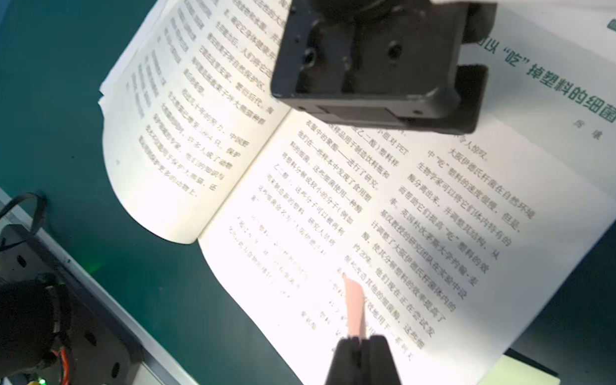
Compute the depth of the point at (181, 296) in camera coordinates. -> 26.0 centimeters
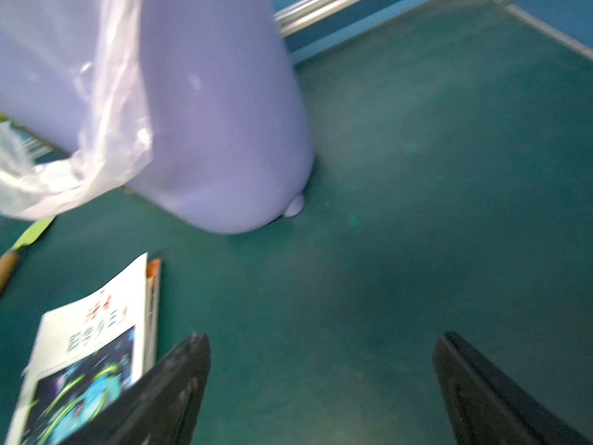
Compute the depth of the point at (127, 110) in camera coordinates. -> 14.0 centimeters
